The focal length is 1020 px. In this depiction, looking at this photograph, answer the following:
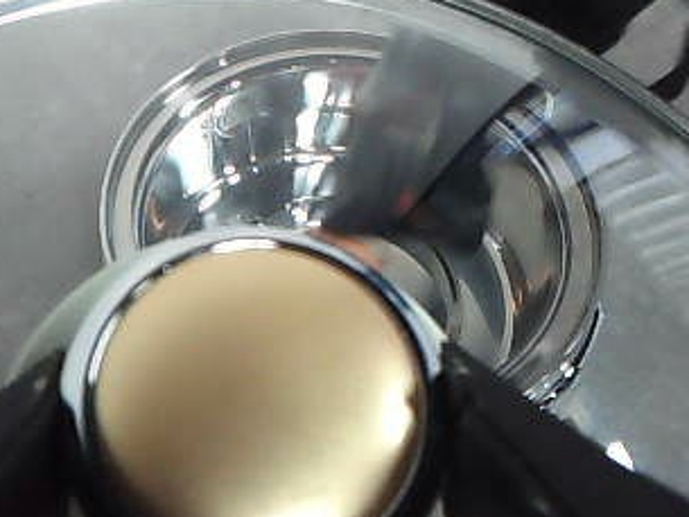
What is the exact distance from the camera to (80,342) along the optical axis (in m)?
0.113

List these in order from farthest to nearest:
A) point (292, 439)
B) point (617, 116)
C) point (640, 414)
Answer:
point (640, 414) > point (617, 116) > point (292, 439)

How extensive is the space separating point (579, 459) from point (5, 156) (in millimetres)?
540

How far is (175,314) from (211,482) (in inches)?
0.74

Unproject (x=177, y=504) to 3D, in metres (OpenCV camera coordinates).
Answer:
(-0.017, 0.025, 0.106)

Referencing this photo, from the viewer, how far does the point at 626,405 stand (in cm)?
55.9

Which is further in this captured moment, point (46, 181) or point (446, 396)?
point (46, 181)

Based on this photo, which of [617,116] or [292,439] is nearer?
[292,439]

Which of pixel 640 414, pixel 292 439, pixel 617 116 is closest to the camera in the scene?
pixel 292 439

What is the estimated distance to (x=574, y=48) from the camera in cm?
22.7

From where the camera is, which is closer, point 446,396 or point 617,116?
point 446,396

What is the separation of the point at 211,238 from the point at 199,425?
0.023m

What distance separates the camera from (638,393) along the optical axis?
1.833ft

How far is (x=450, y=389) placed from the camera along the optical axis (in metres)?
0.119

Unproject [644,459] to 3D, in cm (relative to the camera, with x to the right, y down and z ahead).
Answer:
(15.2, 10.2, 55.3)

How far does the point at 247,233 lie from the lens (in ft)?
0.397

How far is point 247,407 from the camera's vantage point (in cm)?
11.1

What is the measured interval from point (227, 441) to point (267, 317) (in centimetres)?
1.5

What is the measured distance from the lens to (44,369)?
0.120 meters

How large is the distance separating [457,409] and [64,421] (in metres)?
0.043

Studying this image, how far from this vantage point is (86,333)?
113 mm

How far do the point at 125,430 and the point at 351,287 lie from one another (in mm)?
30

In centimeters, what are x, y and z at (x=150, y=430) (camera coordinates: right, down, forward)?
(-2.0, 1.8, 10.8)
